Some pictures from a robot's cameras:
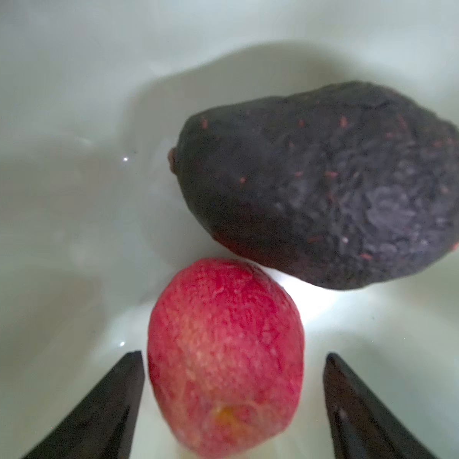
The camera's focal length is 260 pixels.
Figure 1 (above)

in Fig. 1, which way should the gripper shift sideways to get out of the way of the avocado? left
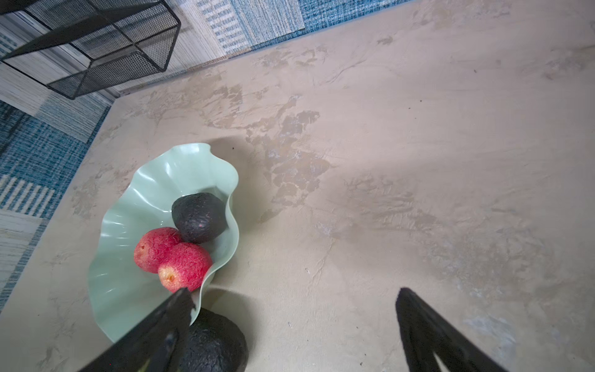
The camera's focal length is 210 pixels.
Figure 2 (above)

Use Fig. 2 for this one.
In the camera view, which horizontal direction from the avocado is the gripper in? right
